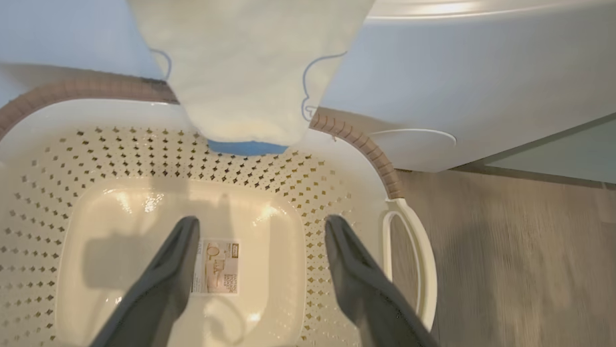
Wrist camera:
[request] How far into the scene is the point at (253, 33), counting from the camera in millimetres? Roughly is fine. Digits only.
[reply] 149
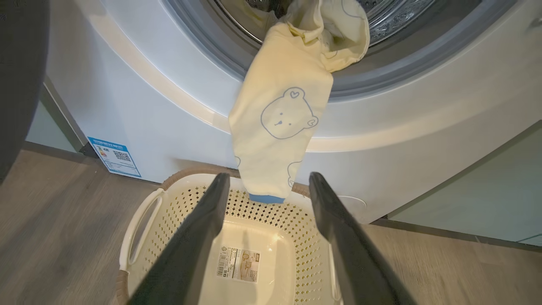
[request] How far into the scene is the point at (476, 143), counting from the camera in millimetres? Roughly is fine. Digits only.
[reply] 259
